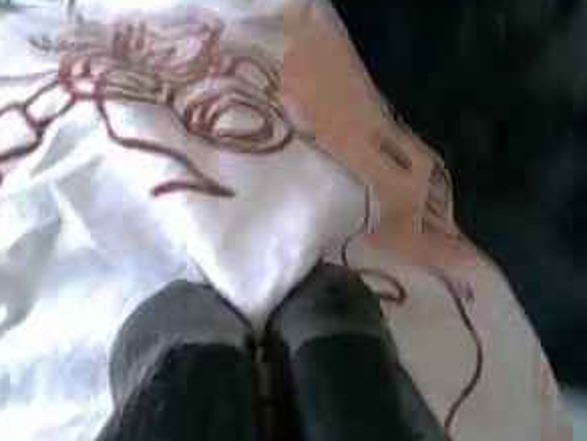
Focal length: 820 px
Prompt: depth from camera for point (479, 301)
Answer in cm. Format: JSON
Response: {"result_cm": 13.5}

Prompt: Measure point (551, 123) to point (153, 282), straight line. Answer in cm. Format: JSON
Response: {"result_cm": 90.6}

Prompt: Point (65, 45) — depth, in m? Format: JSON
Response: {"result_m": 0.168}

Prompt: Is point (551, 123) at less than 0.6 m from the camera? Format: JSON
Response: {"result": false}

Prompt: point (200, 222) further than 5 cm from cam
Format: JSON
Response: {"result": true}

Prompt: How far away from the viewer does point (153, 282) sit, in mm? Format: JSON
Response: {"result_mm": 107}

